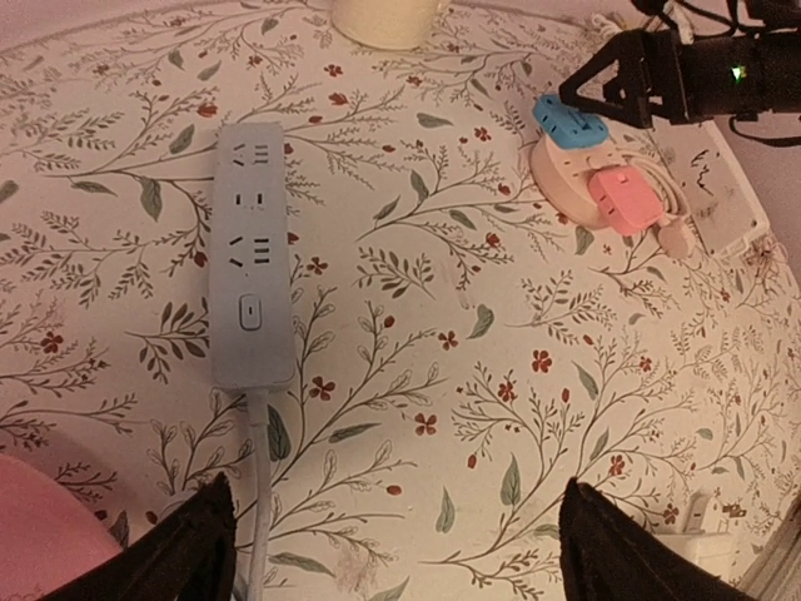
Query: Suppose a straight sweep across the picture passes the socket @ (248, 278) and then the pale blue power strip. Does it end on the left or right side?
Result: right
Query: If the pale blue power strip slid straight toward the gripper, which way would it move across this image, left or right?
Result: left
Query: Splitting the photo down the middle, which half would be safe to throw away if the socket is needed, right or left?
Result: right
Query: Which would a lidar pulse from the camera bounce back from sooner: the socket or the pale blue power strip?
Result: the socket
